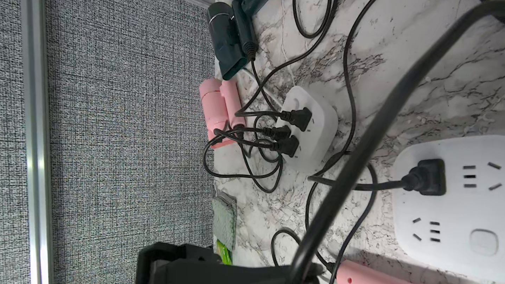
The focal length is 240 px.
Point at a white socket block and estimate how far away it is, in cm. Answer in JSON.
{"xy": [474, 232], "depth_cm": 17.4}
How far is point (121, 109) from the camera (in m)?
0.633
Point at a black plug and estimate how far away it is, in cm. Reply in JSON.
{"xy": [299, 117], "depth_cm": 31.1}
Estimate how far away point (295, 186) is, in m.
0.395
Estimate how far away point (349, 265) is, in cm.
27.8
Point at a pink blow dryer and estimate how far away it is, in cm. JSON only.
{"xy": [219, 94], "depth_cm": 56.5}
